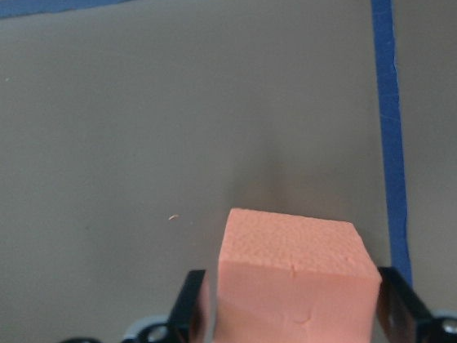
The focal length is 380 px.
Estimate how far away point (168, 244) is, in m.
0.192
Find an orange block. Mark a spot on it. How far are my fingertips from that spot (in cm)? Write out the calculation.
Where the fingertips would meet: at (291, 285), depth ~ 16.0 cm
Orange block: at (299, 278), depth ~ 13.0 cm
Forward = object depth - fingertip depth = 13.0 - 16.0 = -3.0 cm
Right of the fingertips ~ 0.1 cm
Down from the fingertips ~ -1.4 cm
Distance = sqrt(forward**2 + right**2 + down**2) = sqrt((-3.0)**2 + 0.1**2 + (-1.4)**2) = 3.3 cm
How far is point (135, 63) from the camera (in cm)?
18.2
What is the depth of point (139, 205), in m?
0.190
